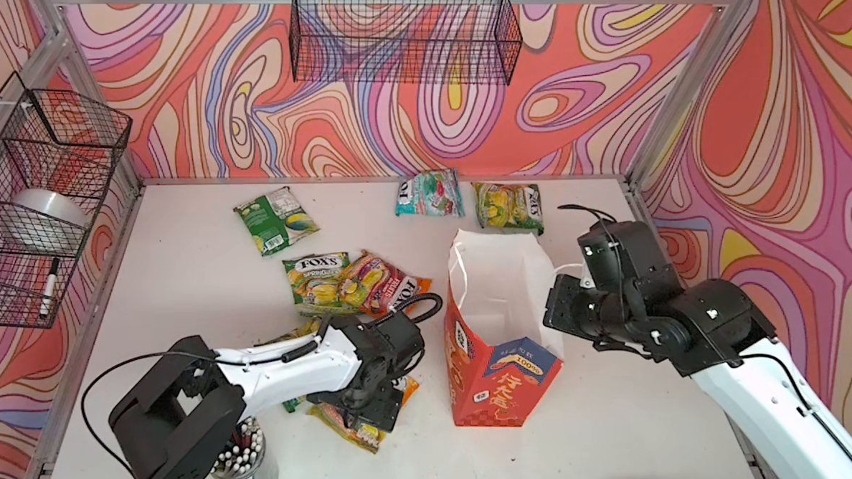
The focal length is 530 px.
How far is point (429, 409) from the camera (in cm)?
89.1
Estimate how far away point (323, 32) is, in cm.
101.5
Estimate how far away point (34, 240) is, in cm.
74.8
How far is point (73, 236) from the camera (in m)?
0.738
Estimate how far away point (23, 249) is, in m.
0.758
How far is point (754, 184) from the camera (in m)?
0.898
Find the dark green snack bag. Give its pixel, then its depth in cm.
(274, 219), 113.5 cm
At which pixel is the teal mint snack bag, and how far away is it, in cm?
(426, 194), 116.9 cm
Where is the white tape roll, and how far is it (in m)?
(53, 204), 0.750 m
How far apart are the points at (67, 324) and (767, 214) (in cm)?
124.9
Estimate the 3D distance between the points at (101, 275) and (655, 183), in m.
1.257
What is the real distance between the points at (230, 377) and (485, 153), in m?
0.908
